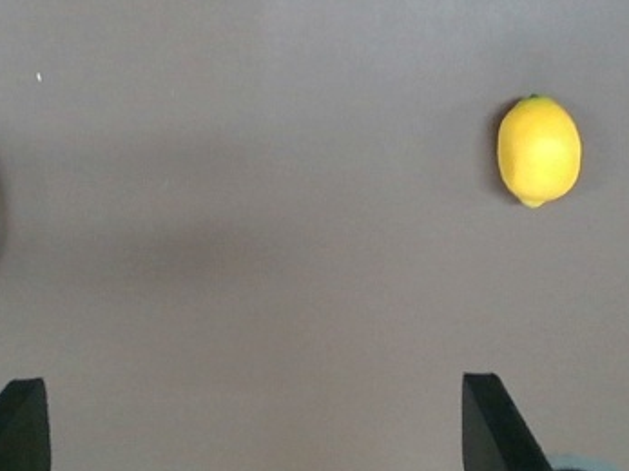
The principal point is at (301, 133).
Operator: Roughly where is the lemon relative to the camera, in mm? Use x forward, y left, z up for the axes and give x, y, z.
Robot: 554, -189, -11
